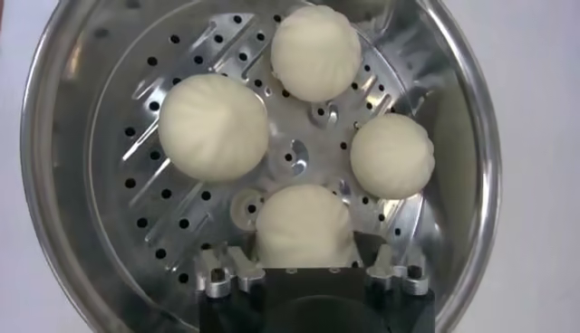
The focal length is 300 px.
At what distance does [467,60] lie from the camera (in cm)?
22.8

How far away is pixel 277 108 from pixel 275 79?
25 mm

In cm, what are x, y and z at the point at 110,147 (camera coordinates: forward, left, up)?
(20.0, 12.3, 1.7)

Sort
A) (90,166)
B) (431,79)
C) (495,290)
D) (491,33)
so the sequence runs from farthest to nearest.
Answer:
(491,33) → (495,290) → (431,79) → (90,166)

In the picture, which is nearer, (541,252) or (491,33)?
(541,252)

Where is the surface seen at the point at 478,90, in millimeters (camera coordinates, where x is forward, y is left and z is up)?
(227, -143, 63)

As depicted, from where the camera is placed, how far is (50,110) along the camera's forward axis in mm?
138

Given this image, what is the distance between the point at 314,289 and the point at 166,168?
13.4cm

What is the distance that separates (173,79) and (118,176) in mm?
81

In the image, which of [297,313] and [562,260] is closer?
[297,313]

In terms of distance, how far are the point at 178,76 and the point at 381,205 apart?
202 millimetres

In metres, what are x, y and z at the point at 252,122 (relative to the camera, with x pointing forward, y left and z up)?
(0.197, 0.026, 0.033)

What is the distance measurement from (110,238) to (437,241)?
0.25 meters

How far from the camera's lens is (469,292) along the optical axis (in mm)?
203

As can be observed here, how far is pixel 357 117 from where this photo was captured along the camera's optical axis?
0.896 feet

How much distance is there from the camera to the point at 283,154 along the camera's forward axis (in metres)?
0.24

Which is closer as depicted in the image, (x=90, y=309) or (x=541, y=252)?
(x=90, y=309)

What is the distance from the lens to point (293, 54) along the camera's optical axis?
0.22m

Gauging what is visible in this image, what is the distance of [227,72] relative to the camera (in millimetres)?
237

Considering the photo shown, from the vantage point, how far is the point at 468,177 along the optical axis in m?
0.23

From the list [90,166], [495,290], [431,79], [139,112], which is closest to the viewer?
[90,166]

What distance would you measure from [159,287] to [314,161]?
0.15 metres

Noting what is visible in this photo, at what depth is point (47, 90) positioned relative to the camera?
136 millimetres
